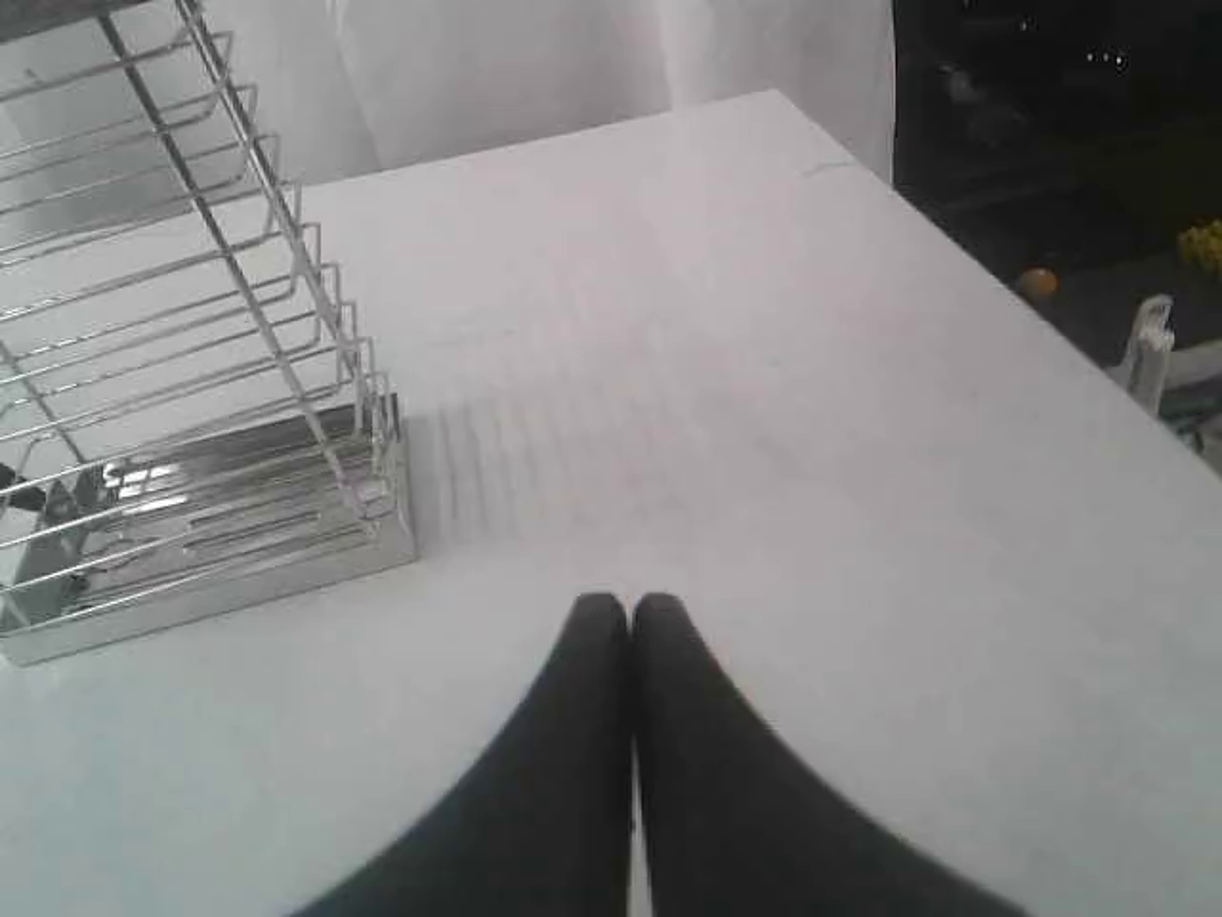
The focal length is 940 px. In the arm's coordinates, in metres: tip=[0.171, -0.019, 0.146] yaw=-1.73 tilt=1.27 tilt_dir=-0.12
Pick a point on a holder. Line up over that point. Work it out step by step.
Holder: at (212, 518)
Going straight down, the gripper lands: below the image
Error right in the image: about -0.188 m
Error up in the image: about 0.221 m
Image right, in the arm's axes = (cos(yaw), sin(yaw)) = (cos(-1.73), sin(-1.73)) = (-0.159, -0.987)
Image up, in the arm's axes = (-sin(yaw), cos(yaw)) = (0.987, -0.159)
Move = error right * image right + error up * image up = -0.188 * (-0.159, -0.987) + 0.221 * (0.987, -0.159) = (0.248, 0.150) m
New position = tip + move = (0.171, -0.019) + (0.248, 0.150) = (0.419, 0.131) m
Distance to move = sqrt(0.248^2 + 0.150^2) = 0.290 m
Lined up to begin with (within 0.02 m)? 0.290 >= 0.02, so no
